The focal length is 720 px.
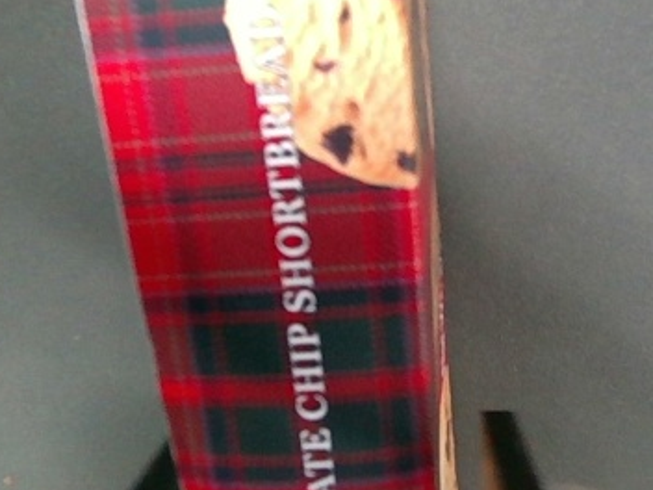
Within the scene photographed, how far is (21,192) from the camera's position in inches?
7.27

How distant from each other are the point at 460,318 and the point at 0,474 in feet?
0.445

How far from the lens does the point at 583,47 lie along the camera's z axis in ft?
0.520

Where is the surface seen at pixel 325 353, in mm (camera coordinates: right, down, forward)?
(0, 16, 111)

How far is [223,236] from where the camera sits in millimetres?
107

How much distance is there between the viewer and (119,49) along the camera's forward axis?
0.099 metres

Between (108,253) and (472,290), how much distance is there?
0.092 metres

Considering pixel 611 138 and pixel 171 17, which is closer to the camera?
pixel 171 17

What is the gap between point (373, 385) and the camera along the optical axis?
11.1 centimetres

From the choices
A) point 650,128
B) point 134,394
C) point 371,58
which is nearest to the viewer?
point 371,58

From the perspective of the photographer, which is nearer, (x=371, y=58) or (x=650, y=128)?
(x=371, y=58)

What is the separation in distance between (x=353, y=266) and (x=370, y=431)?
27 mm

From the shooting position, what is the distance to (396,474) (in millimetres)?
116

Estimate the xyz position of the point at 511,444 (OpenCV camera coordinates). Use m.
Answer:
(0.035, 0.038, 0.136)

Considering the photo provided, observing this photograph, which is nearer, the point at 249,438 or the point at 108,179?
the point at 249,438

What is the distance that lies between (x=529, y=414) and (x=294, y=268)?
0.112 m

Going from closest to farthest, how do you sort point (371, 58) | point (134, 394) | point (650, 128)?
point (371, 58)
point (650, 128)
point (134, 394)

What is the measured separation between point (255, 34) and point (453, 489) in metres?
0.130

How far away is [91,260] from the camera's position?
0.619ft

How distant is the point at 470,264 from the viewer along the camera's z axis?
0.590ft

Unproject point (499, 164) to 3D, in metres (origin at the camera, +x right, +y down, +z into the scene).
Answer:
(0.042, -0.020, 0.170)

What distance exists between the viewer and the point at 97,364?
19.8 cm
